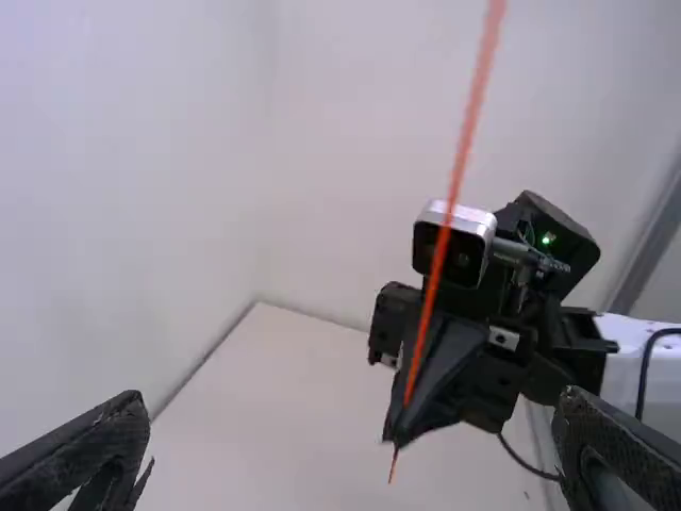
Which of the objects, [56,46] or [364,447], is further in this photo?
[364,447]

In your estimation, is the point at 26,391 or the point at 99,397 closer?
the point at 26,391

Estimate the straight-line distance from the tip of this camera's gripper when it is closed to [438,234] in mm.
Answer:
149

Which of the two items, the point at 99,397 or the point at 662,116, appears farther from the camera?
the point at 662,116

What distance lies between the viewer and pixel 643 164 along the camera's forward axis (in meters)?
0.754

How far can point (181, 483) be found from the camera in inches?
24.14

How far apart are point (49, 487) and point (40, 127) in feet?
1.458

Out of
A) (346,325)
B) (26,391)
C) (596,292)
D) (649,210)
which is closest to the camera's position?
(26,391)

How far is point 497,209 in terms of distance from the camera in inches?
33.51

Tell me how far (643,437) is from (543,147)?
0.819 m

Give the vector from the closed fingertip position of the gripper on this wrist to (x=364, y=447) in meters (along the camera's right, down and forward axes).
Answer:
(0.025, 0.297, 0.634)

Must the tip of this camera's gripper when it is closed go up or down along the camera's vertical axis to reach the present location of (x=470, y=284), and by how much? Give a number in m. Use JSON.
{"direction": "up", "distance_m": 0.020}

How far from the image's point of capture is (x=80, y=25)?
410 mm

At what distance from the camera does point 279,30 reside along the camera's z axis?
812 mm

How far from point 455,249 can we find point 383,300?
0.060 metres

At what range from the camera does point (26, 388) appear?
0.452 m

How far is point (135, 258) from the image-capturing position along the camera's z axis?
578mm

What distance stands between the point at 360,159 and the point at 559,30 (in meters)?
0.419

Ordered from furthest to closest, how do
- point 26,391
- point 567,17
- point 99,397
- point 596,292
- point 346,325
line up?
point 346,325 > point 596,292 > point 567,17 > point 99,397 > point 26,391

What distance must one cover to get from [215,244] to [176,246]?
129mm

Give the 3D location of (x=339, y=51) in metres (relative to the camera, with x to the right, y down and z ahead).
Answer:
(-0.019, -0.402, 0.800)

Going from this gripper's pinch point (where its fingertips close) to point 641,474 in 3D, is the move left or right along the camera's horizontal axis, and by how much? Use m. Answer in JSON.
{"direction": "right", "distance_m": 0.047}

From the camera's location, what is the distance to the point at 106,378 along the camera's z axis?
0.580 metres

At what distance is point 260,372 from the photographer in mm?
850

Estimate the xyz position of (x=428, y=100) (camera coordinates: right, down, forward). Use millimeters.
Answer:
(151, -306, 799)

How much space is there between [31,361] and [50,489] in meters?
0.494

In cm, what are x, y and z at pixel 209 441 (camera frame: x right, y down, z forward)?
(-23.3, 30.1, 68.5)
